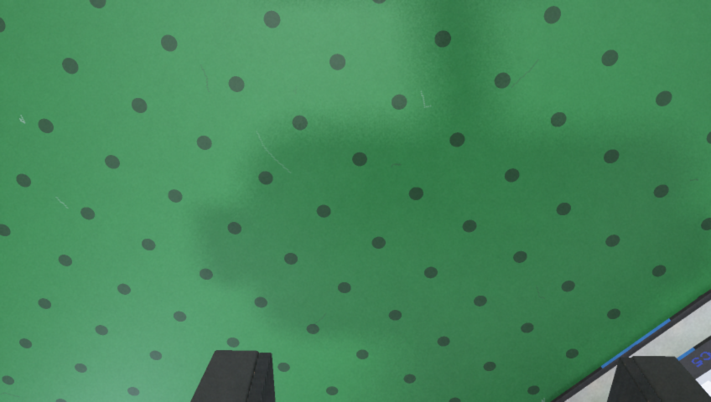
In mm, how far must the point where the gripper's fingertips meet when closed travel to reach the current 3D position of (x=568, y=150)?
64

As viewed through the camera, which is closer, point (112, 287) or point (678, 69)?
point (678, 69)

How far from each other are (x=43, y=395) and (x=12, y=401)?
0.40 inches

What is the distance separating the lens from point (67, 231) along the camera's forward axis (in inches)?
5.34

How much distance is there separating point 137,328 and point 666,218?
143 millimetres

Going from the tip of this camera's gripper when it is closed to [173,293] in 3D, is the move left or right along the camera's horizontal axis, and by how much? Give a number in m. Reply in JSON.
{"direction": "left", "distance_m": 0.065}

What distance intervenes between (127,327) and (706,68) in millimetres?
158

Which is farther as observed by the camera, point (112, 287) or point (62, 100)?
point (112, 287)

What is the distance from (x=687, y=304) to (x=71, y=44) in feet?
0.54

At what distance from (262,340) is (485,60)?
0.10m

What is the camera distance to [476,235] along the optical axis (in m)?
0.14

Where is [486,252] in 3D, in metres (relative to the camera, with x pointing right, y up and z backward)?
(0.034, -0.013, -0.137)

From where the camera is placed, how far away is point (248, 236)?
13.6cm

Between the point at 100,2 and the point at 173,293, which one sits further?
the point at 173,293

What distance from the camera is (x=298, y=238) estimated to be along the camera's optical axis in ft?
0.45

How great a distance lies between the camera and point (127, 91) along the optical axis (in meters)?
0.12

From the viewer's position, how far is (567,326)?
14.6 cm

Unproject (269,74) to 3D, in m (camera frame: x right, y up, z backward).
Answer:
(-0.019, 0.028, -0.118)

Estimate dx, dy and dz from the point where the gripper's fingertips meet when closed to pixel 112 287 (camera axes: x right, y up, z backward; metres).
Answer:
(-0.081, 0.011, -0.046)

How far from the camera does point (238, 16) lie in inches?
4.45

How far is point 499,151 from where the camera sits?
0.410ft

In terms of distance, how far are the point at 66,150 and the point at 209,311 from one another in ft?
0.18

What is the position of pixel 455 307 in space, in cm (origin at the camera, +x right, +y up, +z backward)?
(2.7, -2.9, -14.4)

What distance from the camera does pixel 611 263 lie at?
13.8 centimetres
